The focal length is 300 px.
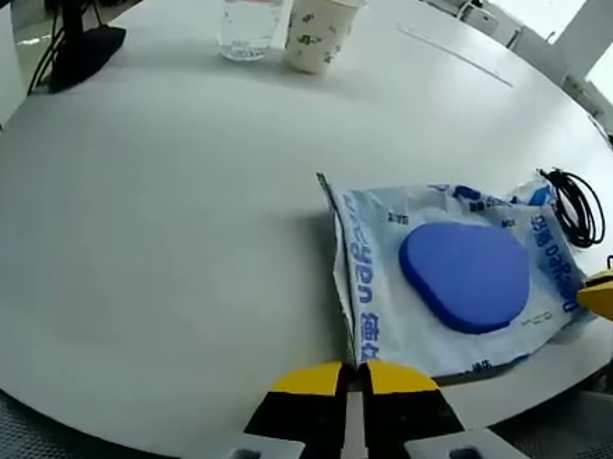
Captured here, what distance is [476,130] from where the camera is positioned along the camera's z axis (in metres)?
0.282

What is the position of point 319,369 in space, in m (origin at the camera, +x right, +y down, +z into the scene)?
(0.003, 0.051, 0.100)

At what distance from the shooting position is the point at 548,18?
182.3cm

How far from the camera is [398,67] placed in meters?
0.316

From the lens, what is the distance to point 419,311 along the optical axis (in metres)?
0.144

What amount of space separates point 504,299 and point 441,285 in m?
0.049

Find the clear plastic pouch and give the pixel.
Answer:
(451, 276)

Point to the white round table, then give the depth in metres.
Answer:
[164,194], 0.153 metres

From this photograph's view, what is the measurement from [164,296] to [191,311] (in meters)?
0.016

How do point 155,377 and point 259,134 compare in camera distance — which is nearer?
point 155,377

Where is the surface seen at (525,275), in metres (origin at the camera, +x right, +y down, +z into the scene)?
(0.148, 0.032, 0.159)

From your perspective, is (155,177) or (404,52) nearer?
(155,177)

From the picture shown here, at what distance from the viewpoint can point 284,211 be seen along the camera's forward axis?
0.542 feet

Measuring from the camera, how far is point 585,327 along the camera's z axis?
6.70 inches

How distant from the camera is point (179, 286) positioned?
13.0 centimetres

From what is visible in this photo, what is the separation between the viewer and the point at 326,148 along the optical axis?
20.0 cm

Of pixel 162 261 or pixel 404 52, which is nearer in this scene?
pixel 162 261

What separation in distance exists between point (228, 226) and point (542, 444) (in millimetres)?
249

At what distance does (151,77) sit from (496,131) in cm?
38.4
